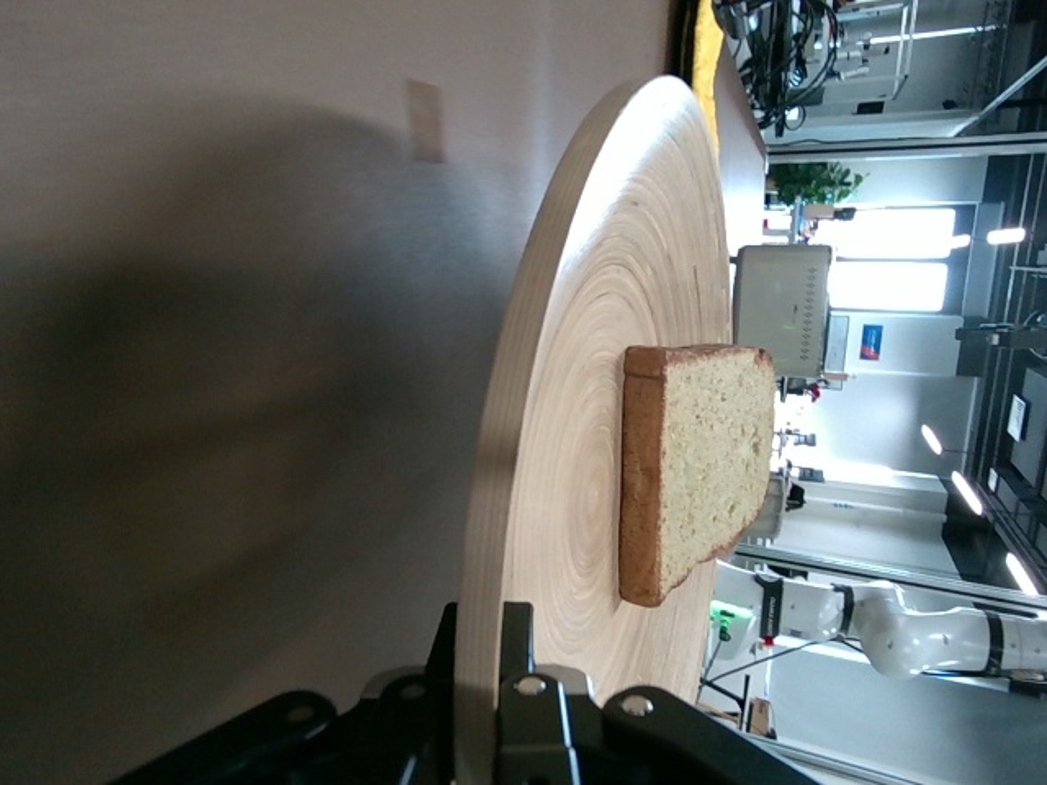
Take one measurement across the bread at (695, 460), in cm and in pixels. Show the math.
Physical size ≈ 9.6 cm
Opposite edges: (692, 568), (700, 347)
Apparent size = √((700 − 692)² + (568 − 347)²) = 221 px
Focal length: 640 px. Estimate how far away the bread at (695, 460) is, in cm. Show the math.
Distance from the camera = focal length × physical size ÷ apparent size = 640 × 9.6 ÷ 221 = 27.8 cm
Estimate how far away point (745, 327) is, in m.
1.216
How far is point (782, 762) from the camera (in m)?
0.096
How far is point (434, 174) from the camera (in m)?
0.257
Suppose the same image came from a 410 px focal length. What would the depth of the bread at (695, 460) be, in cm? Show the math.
Distance from the camera = focal length × physical size ÷ apparent size = 410 × 9.6 ÷ 221 = 17.8 cm
